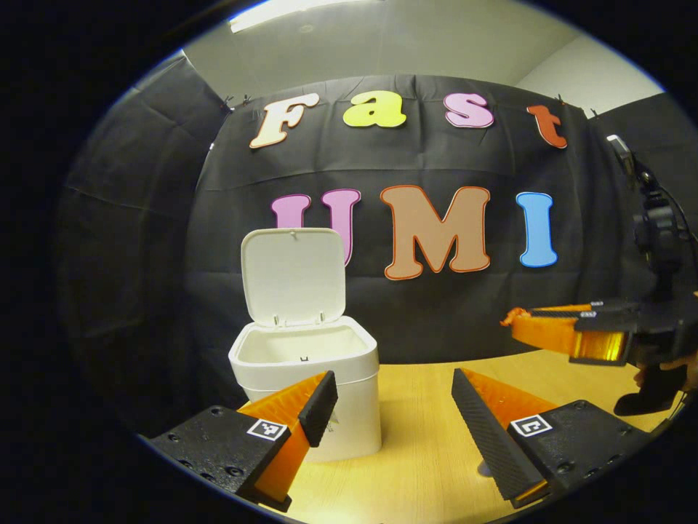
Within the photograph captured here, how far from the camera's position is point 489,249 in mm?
583

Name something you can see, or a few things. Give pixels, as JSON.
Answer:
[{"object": "plain pale ceiling", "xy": [379, 44]}, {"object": "strip light", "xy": [285, 11]}]

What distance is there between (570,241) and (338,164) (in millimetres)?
824

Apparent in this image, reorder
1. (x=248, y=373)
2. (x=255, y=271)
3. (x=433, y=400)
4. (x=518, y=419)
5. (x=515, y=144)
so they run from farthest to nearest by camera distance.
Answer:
1. (x=515, y=144)
2. (x=433, y=400)
3. (x=255, y=271)
4. (x=248, y=373)
5. (x=518, y=419)

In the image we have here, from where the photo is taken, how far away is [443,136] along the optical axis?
0.60 metres

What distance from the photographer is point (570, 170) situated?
17.66 inches

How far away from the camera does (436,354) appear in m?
0.66

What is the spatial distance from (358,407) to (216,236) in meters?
0.81

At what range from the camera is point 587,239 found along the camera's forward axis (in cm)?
45.3

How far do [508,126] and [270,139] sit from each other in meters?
0.88

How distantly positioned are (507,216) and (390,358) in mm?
641

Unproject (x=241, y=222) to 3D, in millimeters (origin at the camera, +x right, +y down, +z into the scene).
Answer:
(-391, -158, 755)

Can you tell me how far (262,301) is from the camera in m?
0.39

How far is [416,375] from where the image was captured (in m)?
0.58

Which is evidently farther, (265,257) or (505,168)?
(505,168)

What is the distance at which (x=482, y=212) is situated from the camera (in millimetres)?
571

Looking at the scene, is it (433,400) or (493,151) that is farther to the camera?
(493,151)

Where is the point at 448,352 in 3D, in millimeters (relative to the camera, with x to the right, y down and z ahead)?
(317, 344, 652)
